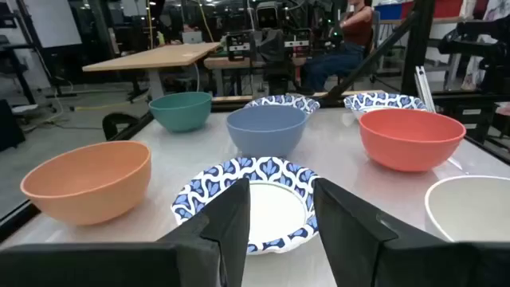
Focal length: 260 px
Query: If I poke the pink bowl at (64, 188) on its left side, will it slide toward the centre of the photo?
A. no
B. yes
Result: B
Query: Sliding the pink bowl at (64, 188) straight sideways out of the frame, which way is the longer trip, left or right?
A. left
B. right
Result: B
